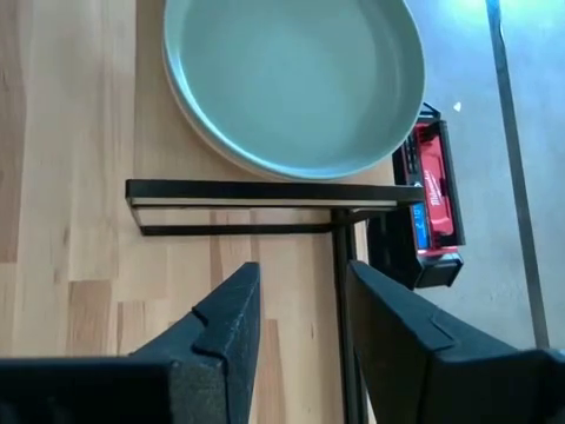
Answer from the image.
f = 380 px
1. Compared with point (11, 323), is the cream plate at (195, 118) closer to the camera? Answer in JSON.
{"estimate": true}
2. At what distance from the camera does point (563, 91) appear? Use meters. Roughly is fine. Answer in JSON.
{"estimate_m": 1.94}
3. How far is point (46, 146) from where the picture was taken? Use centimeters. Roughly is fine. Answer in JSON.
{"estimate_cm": 37}
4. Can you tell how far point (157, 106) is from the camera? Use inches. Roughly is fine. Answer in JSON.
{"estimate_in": 10}
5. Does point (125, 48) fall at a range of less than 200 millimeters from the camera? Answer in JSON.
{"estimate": false}
